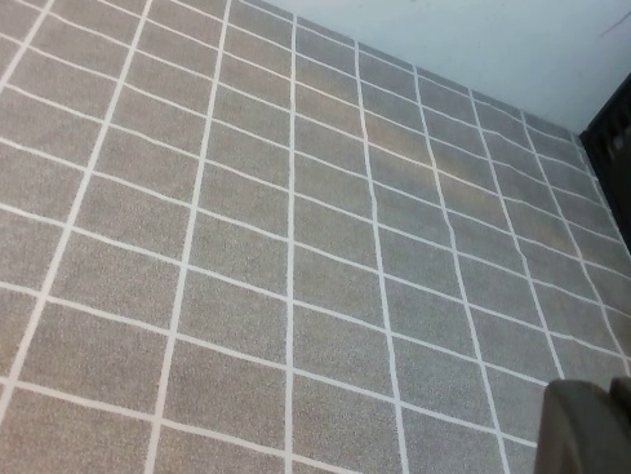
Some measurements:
- farther from viewpoint the spot at pixel column 333, row 140 vs the spot at pixel column 399, row 22: The spot at pixel column 399, row 22.
- nearest to cam (the spot at pixel column 560, row 191|the spot at pixel column 3, row 425): The spot at pixel column 3, row 425.
- the spot at pixel column 128, row 317/the spot at pixel column 595, row 278 farther from lens: The spot at pixel column 595, row 278.
- the spot at pixel column 155, row 52 distance from viewpoint: 44.9 centimetres.
- the spot at pixel column 560, row 191–the spot at pixel column 3, row 425 distance: 42.7 centimetres.
